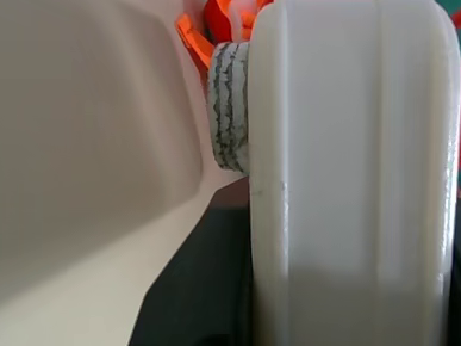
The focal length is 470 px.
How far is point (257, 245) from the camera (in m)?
0.063
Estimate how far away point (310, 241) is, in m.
0.062
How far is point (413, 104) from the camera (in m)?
0.063
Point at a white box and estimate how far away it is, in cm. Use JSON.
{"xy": [354, 175], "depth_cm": 6.3}
